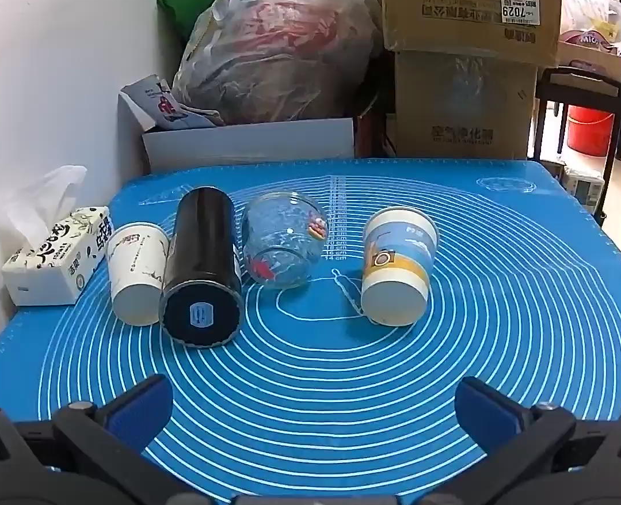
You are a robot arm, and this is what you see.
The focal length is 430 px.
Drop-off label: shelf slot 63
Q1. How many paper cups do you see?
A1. Two paper cups

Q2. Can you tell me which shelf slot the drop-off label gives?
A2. The drop-off label gives shelf slot 63.

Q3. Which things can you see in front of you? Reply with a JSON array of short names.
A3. ["tissue pack", "paper cups", "black cylinder", "clear glass jar", "mat", "cardboard boxes", "plastic bag", "red bucket"]

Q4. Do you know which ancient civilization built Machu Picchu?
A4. Machu Picchu was built by the Inca civilization.

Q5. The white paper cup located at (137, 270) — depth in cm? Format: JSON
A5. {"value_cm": 34.7}

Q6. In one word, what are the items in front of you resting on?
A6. Mat

